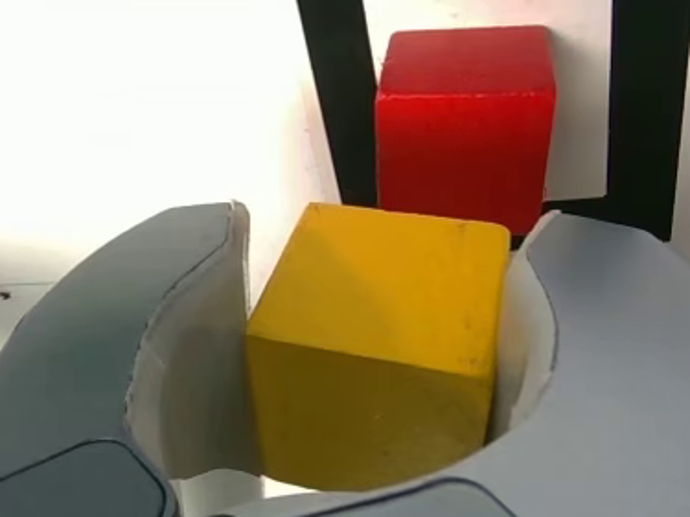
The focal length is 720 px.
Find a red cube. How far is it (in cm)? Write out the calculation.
Position in the image: (464, 126)
Opposite edges: (376, 130), (552, 130)
Span in the image = 552 − 376 = 176 px
Physical span ≈ 4.0 cm
Depth = focal length × physical span ÷ span in the image = 720 × 4.0 ÷ 176 = 16.4 cm
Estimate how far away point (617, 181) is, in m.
0.208
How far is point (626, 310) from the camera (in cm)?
7.9
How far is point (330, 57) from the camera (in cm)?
20.7
